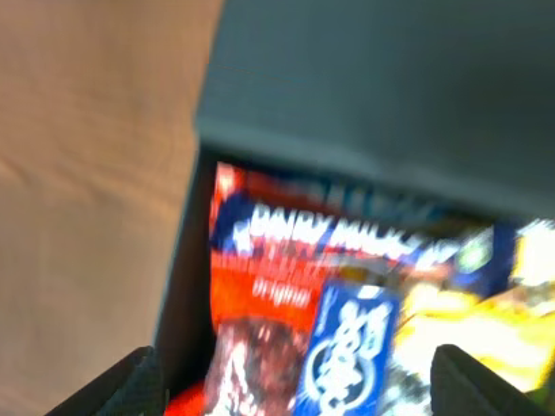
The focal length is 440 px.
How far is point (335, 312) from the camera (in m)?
0.205
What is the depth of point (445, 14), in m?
0.185
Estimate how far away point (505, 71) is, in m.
0.178
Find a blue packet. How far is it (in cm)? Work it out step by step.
Location: (357, 310)
Opposite edges: (305, 363), (383, 379)
Span in pixels = sqrt((383 - 305)^2 + (379 - 363)^2) = 80 px
True span: about 3.6 cm
Distance = focal length * true span / span in pixels = 440 * 3.6 / 80 = 19.8 cm
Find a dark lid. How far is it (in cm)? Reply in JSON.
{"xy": [481, 91], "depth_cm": 18.1}
